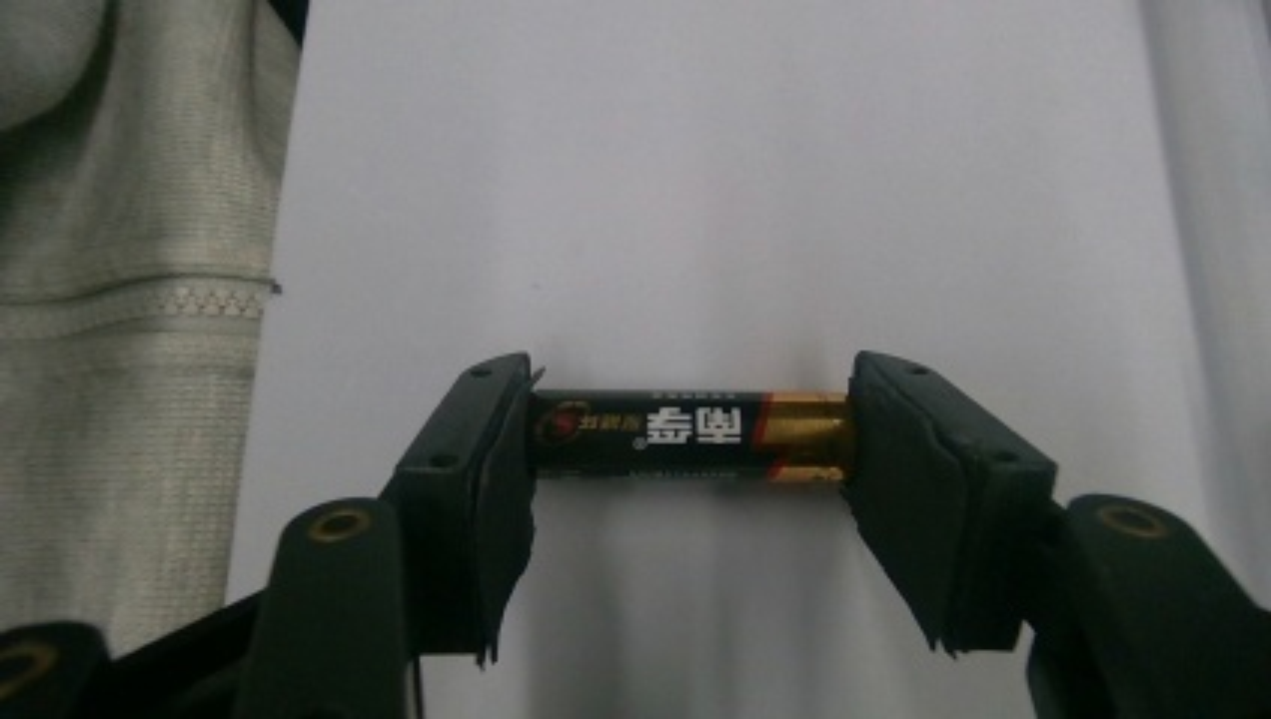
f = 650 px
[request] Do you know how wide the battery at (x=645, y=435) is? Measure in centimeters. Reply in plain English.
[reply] To grasp the battery at (x=645, y=435), the gripper must open about 1.1 cm.
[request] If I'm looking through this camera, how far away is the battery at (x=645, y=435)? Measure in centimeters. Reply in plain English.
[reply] The battery at (x=645, y=435) appears at a camera distance of 8.4 cm.
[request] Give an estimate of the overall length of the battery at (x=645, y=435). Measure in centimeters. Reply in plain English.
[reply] In the real world, the longest dimension of the battery at (x=645, y=435) is about 4.2 cm.
